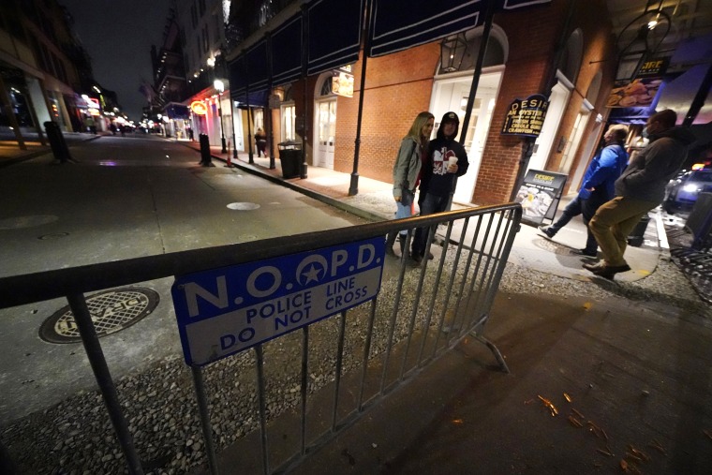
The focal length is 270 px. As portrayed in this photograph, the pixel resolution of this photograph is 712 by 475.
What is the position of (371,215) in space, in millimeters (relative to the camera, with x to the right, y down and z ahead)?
(339, -492, 5836)

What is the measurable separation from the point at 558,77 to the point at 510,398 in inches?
309

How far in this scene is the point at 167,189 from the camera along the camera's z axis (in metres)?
7.60

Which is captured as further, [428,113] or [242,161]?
[242,161]

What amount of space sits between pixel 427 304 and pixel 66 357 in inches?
126

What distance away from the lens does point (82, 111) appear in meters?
37.2

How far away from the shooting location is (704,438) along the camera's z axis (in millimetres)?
1791

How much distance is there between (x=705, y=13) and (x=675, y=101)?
14.1 feet

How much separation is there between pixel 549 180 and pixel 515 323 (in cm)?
457

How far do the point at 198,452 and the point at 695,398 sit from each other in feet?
11.8

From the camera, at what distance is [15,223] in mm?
4379

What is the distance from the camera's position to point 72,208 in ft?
17.5

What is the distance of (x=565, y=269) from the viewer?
4109mm

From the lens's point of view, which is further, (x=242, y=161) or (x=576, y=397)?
(x=242, y=161)

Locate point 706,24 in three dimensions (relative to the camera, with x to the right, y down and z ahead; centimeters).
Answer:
(1060, -642, 805)

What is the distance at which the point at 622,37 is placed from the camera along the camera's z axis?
965cm

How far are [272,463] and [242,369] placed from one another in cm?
76

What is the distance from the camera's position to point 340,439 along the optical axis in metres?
1.66

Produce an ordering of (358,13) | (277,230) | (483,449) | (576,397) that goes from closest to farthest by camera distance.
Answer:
1. (483,449)
2. (576,397)
3. (277,230)
4. (358,13)

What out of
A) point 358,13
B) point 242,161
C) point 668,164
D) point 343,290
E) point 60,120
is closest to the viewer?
point 343,290

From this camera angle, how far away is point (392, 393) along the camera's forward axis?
1785mm

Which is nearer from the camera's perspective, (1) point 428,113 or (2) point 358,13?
(1) point 428,113

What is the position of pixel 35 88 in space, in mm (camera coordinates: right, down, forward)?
(-25440, -11810, 21125)
